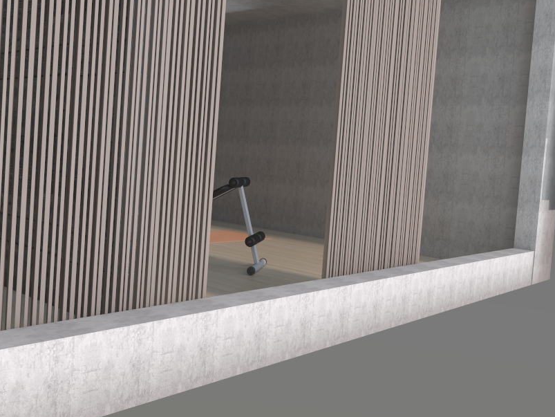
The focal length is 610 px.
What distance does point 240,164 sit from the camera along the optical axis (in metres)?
8.42

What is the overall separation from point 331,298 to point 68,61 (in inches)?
69.2

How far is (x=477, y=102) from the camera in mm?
6231

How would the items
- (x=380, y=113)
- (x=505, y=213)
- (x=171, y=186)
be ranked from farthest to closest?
1. (x=505, y=213)
2. (x=380, y=113)
3. (x=171, y=186)

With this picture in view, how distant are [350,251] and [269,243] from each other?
315 centimetres

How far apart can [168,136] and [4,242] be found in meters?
0.79

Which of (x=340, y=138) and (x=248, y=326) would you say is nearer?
(x=248, y=326)

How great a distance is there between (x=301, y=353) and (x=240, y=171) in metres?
5.54

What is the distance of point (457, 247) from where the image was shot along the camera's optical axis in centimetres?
640

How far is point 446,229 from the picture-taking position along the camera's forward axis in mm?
6471

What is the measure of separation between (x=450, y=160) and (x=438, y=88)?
0.79m

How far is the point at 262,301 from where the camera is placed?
2781 mm

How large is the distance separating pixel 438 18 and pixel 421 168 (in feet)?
3.42

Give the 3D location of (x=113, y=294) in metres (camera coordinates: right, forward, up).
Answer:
(-0.65, 2.42, -0.34)

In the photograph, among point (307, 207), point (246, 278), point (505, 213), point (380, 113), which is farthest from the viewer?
point (307, 207)

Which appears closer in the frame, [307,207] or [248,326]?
[248,326]

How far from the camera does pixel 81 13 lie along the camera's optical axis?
7.14ft

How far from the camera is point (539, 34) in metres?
5.52

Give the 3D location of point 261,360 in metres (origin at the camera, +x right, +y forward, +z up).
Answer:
(-0.07, 2.82, -0.69)

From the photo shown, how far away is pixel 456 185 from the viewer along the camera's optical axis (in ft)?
21.0

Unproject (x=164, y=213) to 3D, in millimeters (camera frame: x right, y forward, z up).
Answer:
(-474, 2561, -20)

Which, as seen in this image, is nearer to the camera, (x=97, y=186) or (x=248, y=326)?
(x=97, y=186)

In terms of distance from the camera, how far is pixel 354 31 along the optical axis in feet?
11.4
